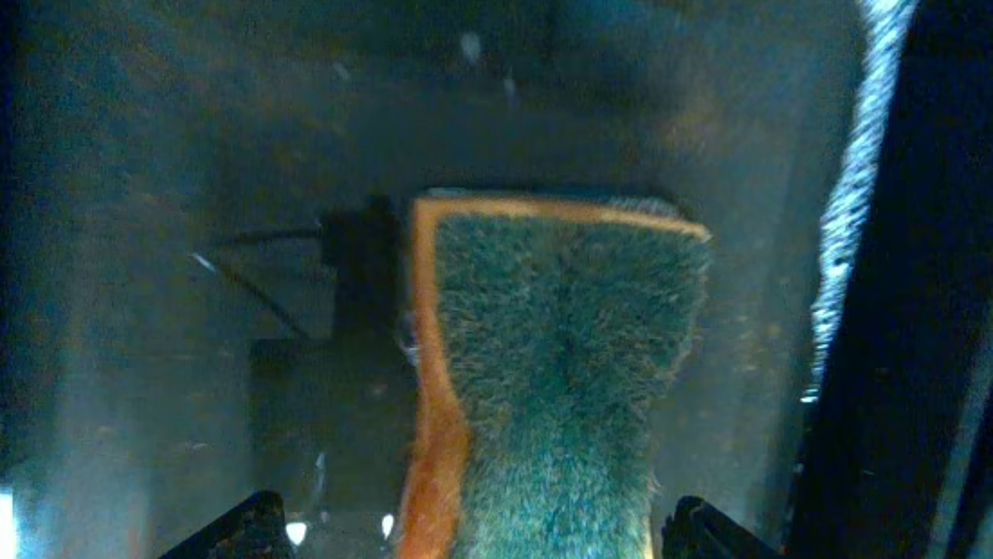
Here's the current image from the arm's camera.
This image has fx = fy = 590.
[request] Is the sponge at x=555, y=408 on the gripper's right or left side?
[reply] The answer is right.
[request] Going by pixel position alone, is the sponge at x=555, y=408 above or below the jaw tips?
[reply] In the camera image, the sponge at x=555, y=408 is above the jaw tips.
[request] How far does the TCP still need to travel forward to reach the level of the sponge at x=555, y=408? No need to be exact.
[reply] 0.02 m.
